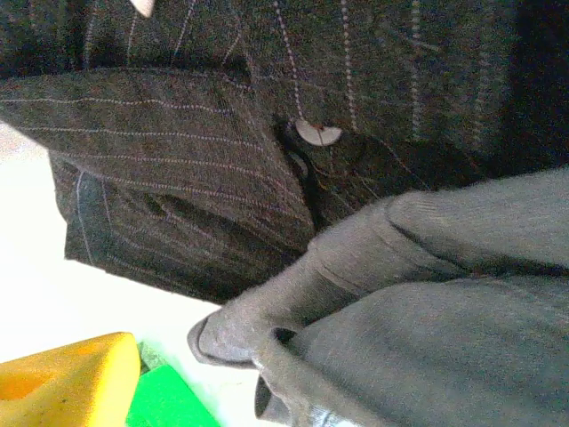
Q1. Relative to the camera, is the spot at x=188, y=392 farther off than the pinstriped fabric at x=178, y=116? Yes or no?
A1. Yes.

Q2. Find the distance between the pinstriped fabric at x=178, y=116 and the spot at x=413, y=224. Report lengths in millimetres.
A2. Measured point to point, the pinstriped fabric at x=178, y=116 and the spot at x=413, y=224 are 71 millimetres apart.

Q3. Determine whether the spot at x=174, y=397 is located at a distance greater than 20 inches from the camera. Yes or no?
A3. Yes.

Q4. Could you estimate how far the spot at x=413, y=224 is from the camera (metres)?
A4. In camera coordinates, the spot at x=413, y=224 has a depth of 0.070 metres.

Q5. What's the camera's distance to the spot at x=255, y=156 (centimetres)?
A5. The camera sees the spot at x=255, y=156 at a depth of 10.1 centimetres.

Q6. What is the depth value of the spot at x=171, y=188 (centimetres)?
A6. The spot at x=171, y=188 appears at a camera distance of 12.1 centimetres.

